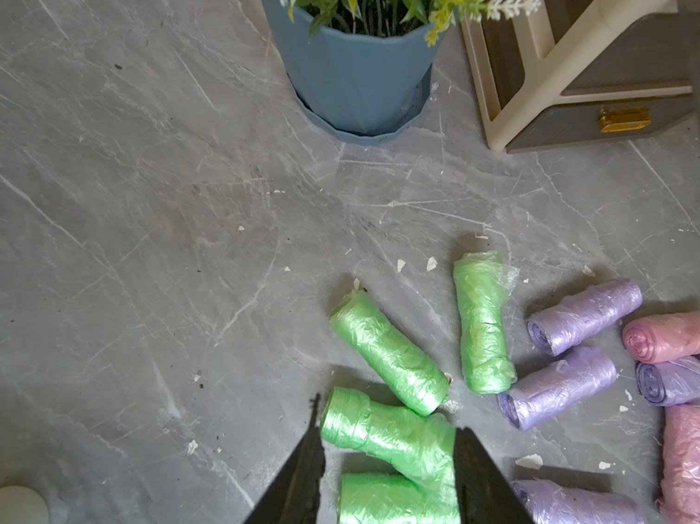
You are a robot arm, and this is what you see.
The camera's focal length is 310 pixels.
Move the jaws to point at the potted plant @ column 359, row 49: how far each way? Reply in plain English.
Correction is 1.4 centimetres to the left and 11.2 centimetres up.

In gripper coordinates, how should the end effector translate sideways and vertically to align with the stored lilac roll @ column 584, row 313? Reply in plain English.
To line the gripper up with the stored lilac roll @ column 584, row 313 in its own frame, it should move 17.4 centimetres to the right and 6.7 centimetres down.

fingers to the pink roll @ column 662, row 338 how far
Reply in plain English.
The fingertips are 31.2 centimetres from the pink roll @ column 662, row 338.

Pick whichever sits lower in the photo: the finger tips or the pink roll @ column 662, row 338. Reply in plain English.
The finger tips are lower in the photo.

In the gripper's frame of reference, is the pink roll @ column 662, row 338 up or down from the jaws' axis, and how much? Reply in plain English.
The gripper's vertical error to the pink roll @ column 662, row 338, expressed in its own frame, is 9.1 centimetres down.

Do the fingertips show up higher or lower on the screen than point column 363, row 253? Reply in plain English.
In the frame, the fingertips appear lower than point column 363, row 253.

